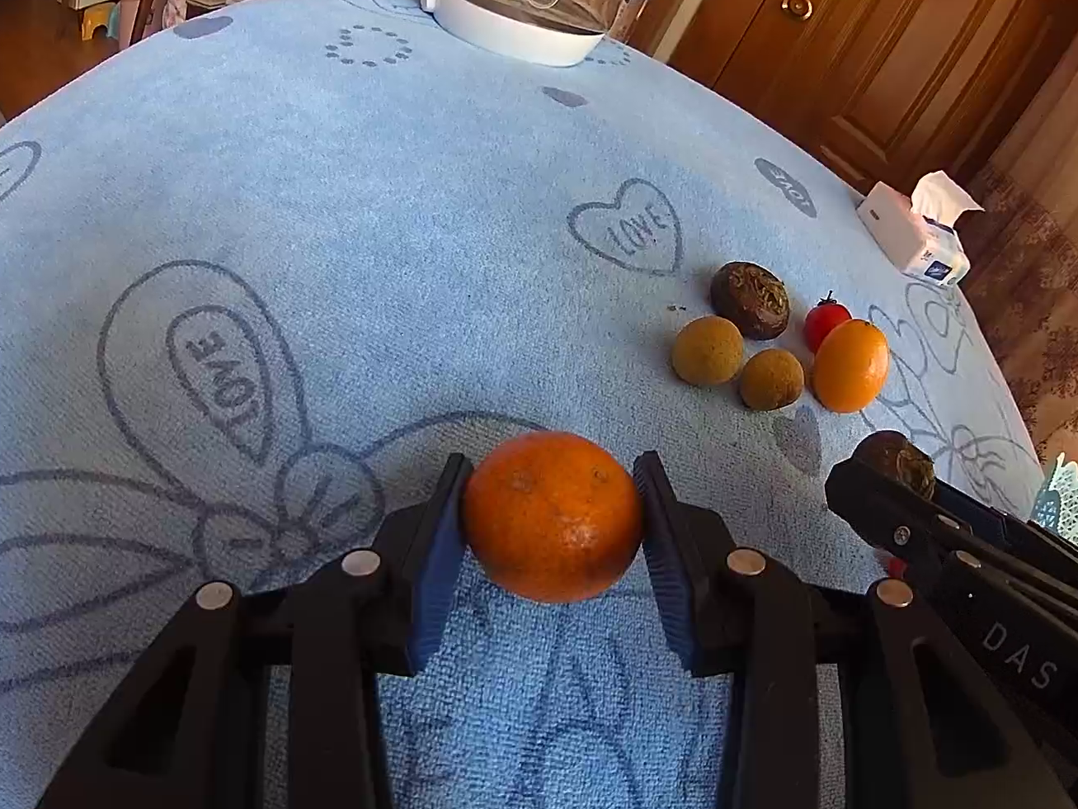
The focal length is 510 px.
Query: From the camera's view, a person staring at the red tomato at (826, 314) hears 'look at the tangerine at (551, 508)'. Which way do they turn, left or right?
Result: Left.
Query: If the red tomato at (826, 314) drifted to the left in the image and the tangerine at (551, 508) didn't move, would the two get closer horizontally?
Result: Yes.
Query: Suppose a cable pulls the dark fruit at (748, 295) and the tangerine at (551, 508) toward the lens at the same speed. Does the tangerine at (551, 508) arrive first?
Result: Yes.
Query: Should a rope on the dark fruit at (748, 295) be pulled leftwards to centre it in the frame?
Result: Yes.
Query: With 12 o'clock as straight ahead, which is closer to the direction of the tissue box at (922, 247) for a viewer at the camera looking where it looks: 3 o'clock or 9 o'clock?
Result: 3 o'clock.
